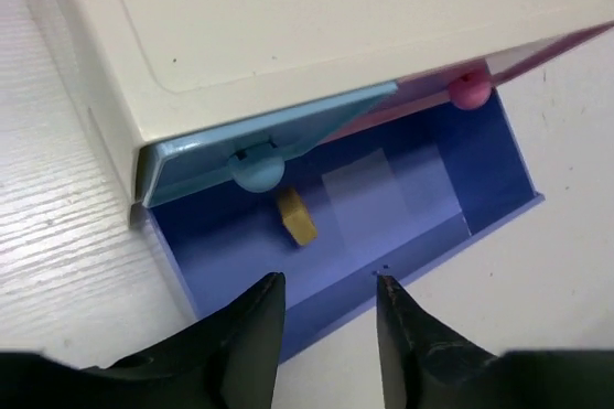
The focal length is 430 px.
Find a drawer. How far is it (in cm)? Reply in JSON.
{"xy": [405, 192], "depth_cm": 32.2}
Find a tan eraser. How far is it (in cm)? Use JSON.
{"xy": [298, 221], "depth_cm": 24.4}
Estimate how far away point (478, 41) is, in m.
0.152
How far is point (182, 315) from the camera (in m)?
0.243
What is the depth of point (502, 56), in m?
0.170
